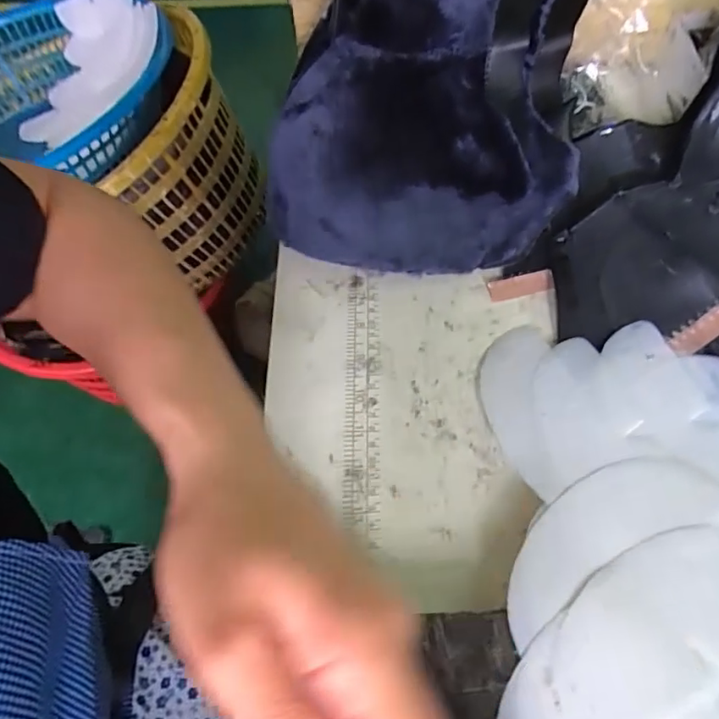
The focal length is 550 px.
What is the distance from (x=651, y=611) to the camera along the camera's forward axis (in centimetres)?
27.5

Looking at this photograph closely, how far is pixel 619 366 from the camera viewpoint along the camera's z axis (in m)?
0.353

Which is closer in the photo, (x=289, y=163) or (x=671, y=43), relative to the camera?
(x=289, y=163)

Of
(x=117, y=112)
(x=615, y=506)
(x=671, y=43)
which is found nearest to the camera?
(x=615, y=506)

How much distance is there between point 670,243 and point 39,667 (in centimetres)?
43.9

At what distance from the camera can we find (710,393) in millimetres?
338

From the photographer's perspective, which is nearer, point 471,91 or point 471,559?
point 471,559

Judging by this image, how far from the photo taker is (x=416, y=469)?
0.341 m

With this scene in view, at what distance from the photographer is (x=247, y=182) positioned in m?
0.937

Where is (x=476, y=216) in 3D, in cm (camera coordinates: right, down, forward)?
(8.6, -10.5, 38.8)

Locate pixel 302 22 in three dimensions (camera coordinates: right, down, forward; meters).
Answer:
(-0.051, -0.311, 0.490)

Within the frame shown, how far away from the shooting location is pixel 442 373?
368 millimetres

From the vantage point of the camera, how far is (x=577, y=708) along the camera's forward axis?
0.261 metres

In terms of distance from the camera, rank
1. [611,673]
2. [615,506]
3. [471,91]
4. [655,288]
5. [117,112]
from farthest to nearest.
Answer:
[117,112], [471,91], [655,288], [615,506], [611,673]

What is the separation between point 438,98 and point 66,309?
29.0cm

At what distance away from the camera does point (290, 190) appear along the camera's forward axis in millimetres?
400

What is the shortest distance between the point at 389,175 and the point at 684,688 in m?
0.343

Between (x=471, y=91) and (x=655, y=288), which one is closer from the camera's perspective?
(x=655, y=288)

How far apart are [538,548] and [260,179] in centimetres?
84.3

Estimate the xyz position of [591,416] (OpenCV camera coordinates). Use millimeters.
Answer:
(146, 34, 335)

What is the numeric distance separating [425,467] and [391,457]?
0.022 m

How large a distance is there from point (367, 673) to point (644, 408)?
10.14 inches

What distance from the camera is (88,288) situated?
0.274 m
